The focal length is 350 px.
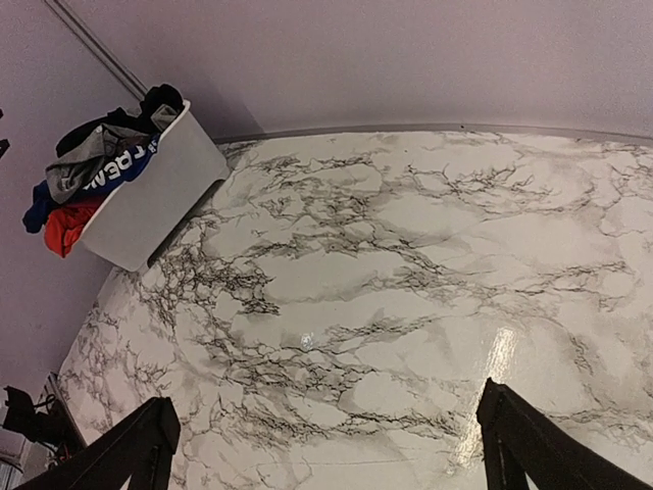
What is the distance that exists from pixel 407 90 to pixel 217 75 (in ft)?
1.243

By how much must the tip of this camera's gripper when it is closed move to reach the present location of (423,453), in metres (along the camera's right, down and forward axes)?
(0.095, 0.140, 0.176)

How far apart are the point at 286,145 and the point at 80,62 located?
0.590 m

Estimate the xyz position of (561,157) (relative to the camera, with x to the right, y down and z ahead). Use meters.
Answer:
(0.301, -0.104, 0.354)

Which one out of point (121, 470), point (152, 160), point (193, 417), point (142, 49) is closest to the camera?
point (121, 470)

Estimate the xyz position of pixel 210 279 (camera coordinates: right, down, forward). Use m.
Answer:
(-0.171, 0.059, 0.543)

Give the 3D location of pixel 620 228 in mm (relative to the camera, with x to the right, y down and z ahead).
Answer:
(320, -15, 276)

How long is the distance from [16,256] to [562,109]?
106.5cm

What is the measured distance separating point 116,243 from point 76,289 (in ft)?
0.982

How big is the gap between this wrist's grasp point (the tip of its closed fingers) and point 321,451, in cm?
27.3

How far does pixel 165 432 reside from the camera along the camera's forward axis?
0.082 meters

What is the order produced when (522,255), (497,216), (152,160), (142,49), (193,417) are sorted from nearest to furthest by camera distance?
(522,255) < (497,216) < (193,417) < (152,160) < (142,49)

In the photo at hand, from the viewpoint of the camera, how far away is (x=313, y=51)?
0.486 m

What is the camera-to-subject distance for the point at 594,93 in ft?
1.029

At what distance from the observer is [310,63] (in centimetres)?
51.0

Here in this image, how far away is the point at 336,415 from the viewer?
329 mm

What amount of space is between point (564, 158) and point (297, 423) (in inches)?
17.32

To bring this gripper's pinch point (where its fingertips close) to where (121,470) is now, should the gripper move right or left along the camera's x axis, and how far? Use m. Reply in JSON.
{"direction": "left", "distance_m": 0.046}

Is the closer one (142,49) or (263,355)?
(263,355)

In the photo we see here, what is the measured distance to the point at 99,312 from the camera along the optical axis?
2.236ft

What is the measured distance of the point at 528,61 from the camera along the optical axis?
0.335 metres

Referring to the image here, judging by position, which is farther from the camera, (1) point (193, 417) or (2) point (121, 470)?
(1) point (193, 417)

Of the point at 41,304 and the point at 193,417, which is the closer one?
the point at 193,417

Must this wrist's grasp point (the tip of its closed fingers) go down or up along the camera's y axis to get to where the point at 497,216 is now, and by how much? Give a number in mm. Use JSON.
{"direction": "up", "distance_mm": 80}

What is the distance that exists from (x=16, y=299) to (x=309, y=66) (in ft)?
2.679

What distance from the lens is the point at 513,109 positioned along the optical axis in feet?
1.344

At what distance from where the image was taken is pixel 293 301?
17.23 inches
